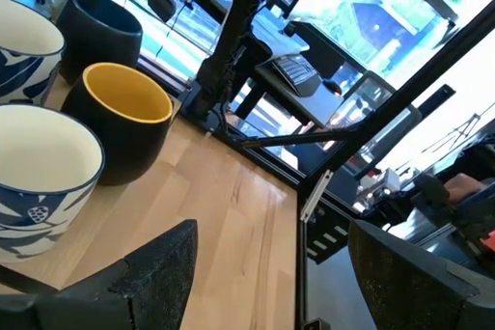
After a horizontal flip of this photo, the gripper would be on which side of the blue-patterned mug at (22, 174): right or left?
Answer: left
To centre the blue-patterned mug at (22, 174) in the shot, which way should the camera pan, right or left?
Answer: left
